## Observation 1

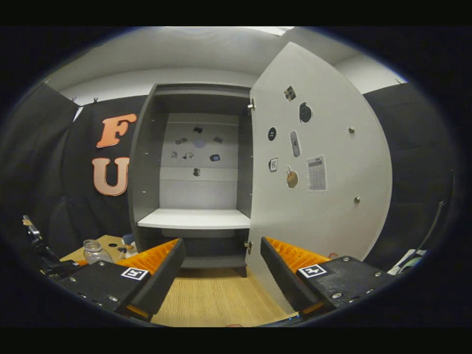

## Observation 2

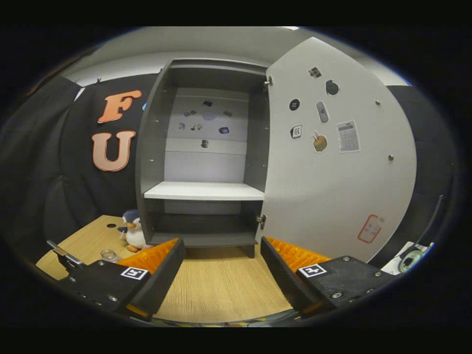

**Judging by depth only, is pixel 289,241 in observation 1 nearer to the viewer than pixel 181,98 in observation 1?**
Yes

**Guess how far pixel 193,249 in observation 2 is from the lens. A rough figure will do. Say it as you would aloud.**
Five hundred ninety-three millimetres

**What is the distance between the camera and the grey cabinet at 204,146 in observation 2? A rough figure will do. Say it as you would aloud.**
Eight hundred thirteen millimetres

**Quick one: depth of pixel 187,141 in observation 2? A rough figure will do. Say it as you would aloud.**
Seven hundred ninety millimetres

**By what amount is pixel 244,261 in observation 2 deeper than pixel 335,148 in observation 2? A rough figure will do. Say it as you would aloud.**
Two hundred eighty-two millimetres

